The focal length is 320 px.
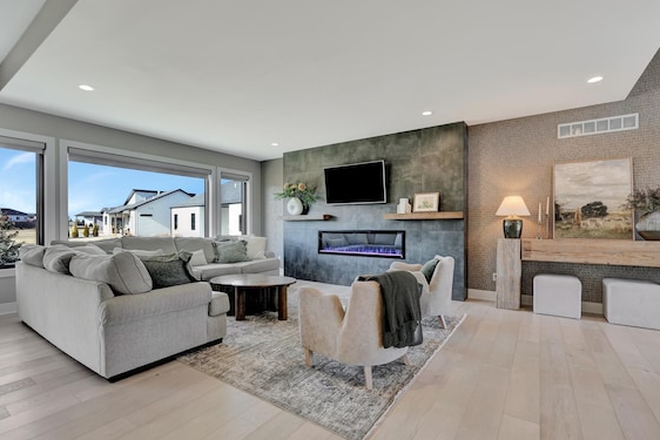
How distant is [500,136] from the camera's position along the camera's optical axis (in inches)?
184

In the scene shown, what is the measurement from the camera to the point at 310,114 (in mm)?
4371

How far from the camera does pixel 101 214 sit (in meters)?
5.06

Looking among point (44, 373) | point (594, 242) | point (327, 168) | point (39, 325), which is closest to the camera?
point (44, 373)

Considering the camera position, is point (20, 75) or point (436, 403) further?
point (20, 75)

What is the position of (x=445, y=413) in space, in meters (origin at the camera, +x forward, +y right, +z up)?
(1.86, 0.69, -1.15)

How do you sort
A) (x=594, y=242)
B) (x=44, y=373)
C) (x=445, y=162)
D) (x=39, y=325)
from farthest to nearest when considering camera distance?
(x=445, y=162) → (x=594, y=242) → (x=39, y=325) → (x=44, y=373)

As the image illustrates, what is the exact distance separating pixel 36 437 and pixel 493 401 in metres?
2.61

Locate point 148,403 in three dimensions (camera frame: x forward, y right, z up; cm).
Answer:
(198, -115, -116)

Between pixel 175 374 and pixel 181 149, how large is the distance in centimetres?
459

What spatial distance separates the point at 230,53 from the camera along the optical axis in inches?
111

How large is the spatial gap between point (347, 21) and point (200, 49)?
4.27 ft

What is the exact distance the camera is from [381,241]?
5535 millimetres

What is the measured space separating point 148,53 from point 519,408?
390 cm

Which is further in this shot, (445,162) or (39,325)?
(445,162)

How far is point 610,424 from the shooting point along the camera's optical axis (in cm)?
176

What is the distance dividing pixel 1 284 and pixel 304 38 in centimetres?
476

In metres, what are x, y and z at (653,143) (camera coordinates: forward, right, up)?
(3.78, 3.82, 0.90)

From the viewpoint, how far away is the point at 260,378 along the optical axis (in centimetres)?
228

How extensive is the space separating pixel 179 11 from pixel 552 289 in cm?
475

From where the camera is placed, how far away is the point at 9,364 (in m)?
2.52

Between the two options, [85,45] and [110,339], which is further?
[85,45]

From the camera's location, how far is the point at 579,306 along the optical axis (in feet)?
12.3
